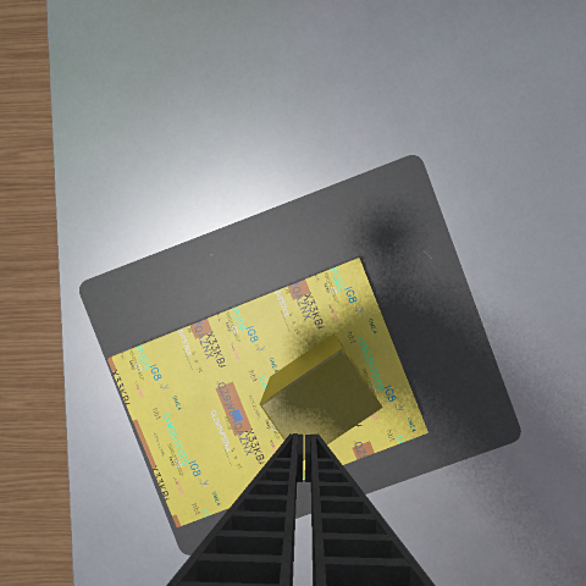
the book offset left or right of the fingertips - 2.1 inches left.
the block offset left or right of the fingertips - 0.3 inches right.
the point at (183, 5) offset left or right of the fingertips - 3.6 inches left.
